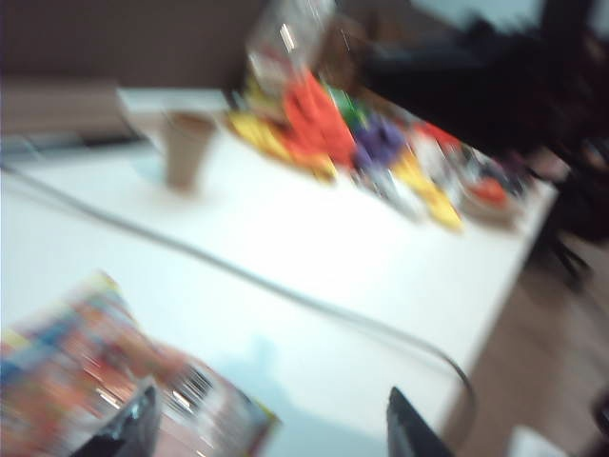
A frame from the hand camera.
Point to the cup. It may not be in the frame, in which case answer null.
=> (187, 148)
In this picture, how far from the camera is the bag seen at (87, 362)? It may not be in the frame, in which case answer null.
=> Somewhere near 254 mm.
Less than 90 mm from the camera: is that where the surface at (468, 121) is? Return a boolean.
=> False
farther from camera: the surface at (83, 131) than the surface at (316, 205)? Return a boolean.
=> False
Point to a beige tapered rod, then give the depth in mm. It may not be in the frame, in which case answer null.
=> null
